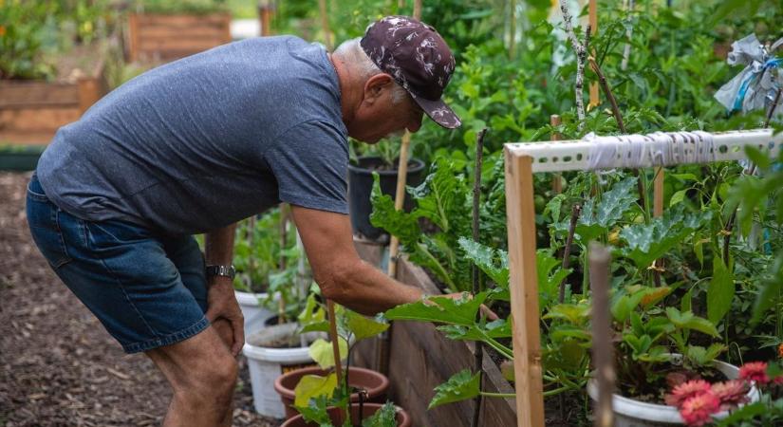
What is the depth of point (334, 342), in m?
2.871
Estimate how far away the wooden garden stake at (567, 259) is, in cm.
204.5
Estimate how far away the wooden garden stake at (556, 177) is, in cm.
284.7
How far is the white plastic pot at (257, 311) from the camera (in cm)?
406.2
